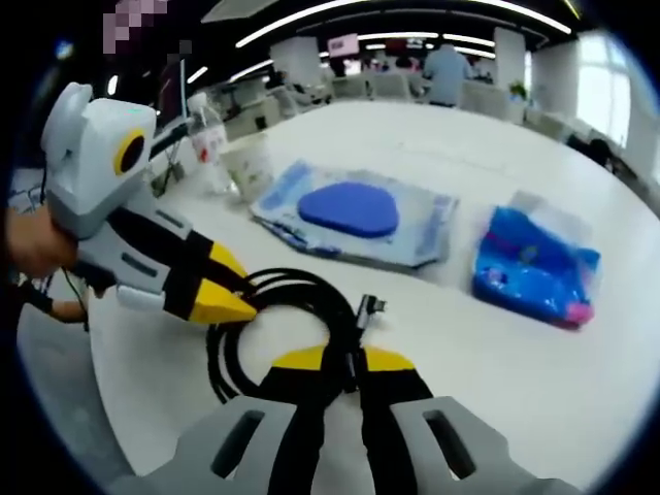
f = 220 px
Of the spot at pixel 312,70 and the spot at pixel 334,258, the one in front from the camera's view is the spot at pixel 334,258.
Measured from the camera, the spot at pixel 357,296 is 15.8 cm away.
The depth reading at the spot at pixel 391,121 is 50.4 cm.
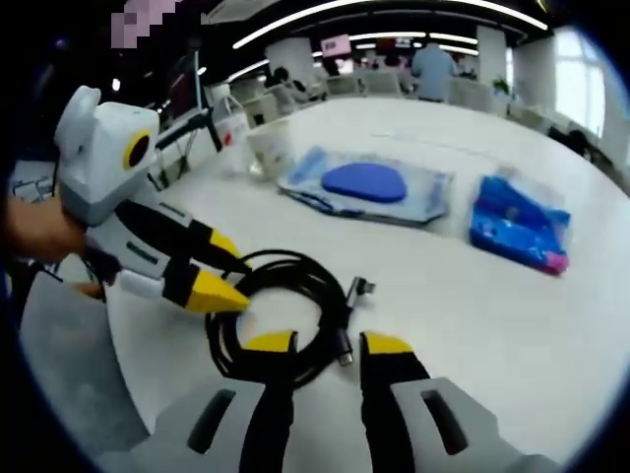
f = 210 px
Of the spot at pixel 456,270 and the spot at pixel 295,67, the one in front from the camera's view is the spot at pixel 456,270.
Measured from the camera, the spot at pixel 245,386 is 5.3 cm away.
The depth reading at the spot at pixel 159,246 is 13.3 cm.
